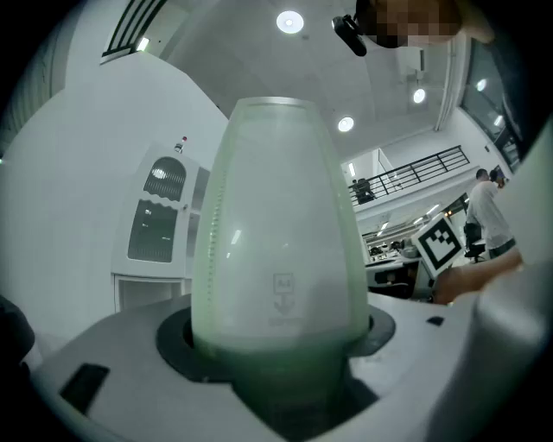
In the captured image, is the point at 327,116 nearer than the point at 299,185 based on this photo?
No

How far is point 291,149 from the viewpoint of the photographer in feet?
0.296

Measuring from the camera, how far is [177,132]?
826 millimetres

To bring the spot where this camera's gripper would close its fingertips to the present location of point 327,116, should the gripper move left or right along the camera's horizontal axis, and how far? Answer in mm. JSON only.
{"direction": "right", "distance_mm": 1368}

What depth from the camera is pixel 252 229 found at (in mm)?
70

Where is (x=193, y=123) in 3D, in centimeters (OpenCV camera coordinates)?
(-86.9, -98.2, 99.4)

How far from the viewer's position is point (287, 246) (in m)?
0.067

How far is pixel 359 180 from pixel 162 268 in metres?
5.769

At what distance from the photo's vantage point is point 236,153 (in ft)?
0.288

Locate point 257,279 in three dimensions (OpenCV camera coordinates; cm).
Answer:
(-1.0, 2.9, 6.0)

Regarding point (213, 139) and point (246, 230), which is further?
point (213, 139)

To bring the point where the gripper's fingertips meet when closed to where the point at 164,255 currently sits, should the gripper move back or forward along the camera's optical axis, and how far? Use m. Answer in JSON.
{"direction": "forward", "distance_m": 0.312}

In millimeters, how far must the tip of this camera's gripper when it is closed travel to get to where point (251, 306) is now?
59

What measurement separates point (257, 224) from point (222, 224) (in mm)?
20

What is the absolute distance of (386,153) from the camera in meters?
3.796

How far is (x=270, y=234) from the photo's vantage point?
0.069 metres

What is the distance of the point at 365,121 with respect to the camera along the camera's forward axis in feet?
9.964

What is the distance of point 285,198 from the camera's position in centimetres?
7.6

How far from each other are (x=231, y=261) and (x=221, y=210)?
3.0cm

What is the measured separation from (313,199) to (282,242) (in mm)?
32

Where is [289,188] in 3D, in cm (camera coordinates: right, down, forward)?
(0.7, -1.9, 7.9)

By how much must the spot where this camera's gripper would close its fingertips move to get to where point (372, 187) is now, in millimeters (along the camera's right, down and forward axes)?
(3266, -1175, 3802)

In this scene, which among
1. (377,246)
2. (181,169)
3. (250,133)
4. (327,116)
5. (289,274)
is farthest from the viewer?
(377,246)

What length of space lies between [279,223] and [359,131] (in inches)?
197.84

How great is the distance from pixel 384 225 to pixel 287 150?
578.7cm

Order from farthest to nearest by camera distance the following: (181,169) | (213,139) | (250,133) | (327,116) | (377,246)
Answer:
1. (377,246)
2. (327,116)
3. (213,139)
4. (181,169)
5. (250,133)

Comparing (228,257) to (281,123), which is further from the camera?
(281,123)
